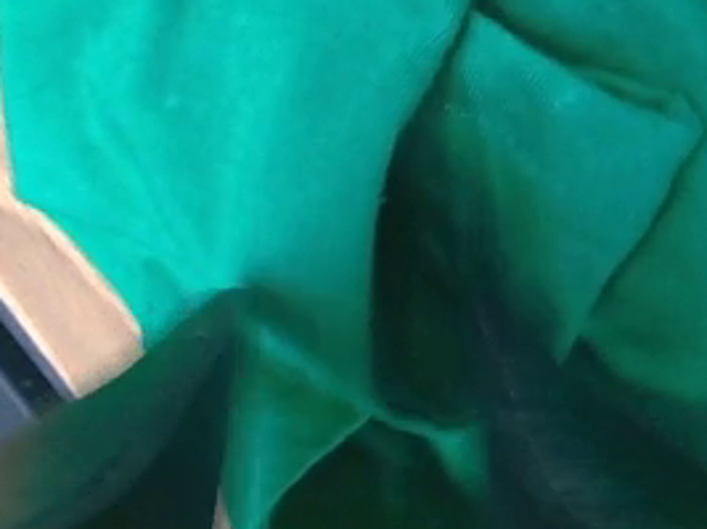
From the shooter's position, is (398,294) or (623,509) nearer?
(623,509)

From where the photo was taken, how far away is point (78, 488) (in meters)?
0.081

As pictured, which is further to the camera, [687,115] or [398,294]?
[398,294]

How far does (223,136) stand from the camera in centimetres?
15.5

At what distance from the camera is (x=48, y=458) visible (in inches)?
3.50

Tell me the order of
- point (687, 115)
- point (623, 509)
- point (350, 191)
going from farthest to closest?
point (350, 191) > point (687, 115) > point (623, 509)

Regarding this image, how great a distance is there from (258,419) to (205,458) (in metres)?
0.049

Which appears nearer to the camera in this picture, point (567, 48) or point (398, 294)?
point (567, 48)

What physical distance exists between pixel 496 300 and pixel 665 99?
0.111 ft

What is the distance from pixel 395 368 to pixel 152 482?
6.9cm

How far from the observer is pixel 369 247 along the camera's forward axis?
0.146 metres

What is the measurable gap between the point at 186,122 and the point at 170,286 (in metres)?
0.038

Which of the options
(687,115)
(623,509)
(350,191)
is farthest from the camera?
(350,191)

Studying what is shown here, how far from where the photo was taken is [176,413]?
0.329 feet

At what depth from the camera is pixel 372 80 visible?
13.8cm

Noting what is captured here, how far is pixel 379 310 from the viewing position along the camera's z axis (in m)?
0.153

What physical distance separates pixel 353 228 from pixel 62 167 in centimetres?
6.2

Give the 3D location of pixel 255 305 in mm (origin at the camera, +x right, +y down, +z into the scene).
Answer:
(-14, 6, 158)

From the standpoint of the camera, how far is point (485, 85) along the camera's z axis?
0.135 m

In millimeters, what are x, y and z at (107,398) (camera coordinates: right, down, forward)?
(-24, 13, 104)

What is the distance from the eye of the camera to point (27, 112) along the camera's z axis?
0.175 m

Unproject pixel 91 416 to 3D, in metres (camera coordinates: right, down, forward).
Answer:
(-0.024, 0.014, 0.099)

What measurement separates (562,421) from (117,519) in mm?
39
